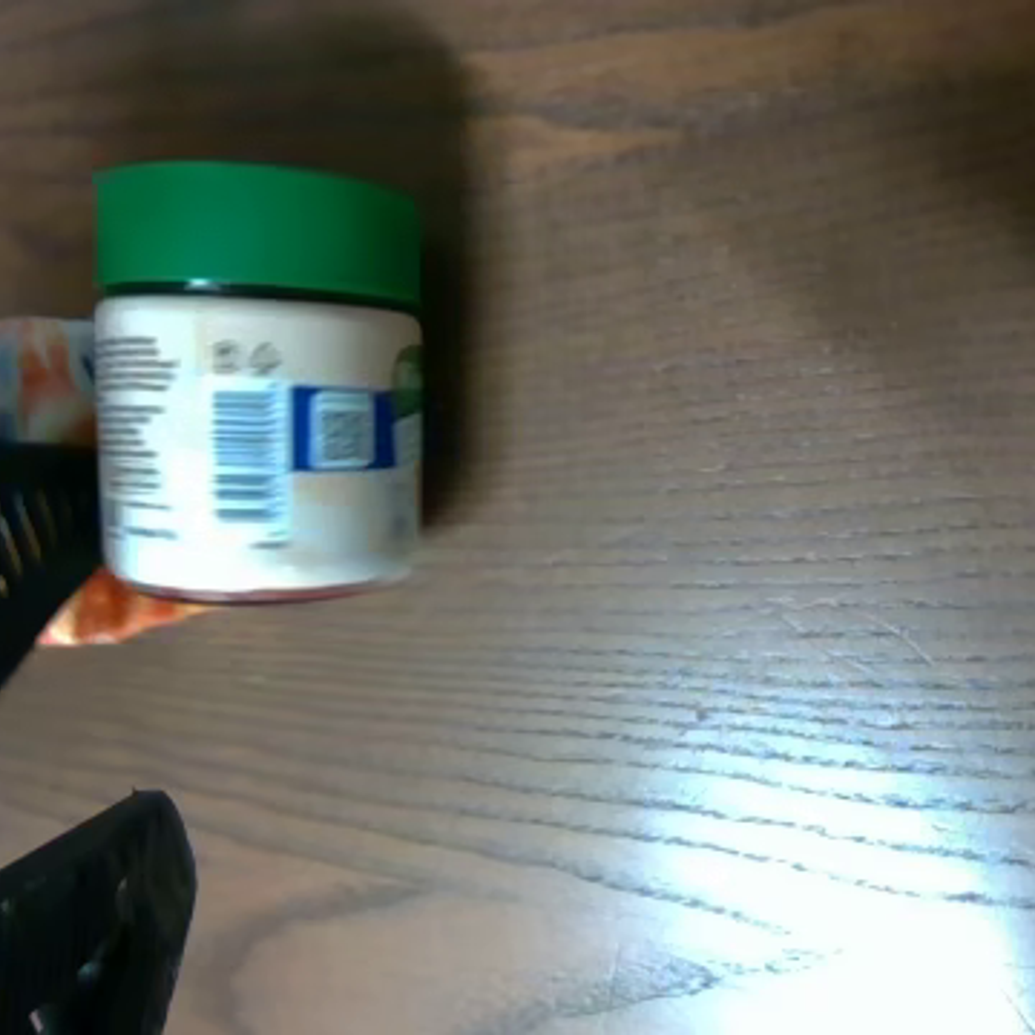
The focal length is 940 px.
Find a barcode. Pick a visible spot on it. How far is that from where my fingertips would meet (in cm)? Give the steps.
Where the fingertips would meet: at (633, 856), depth ≈ 9.5 cm
Barcode: at (245, 406), depth ≈ 17.7 cm
Ahead = object depth − fingertip depth = 17.7 − 9.5 = 8.2 cm
Right of the fingertips ≈ -7.4 cm
Down from the fingertips ≈ -5.5 cm
Total distance = √(ahead² + right² + down²) = √(8.2² + (-7.4)² + (-5.5)²) = 12.3 cm
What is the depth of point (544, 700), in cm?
23.1
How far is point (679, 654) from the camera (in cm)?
21.6
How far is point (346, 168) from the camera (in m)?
0.233
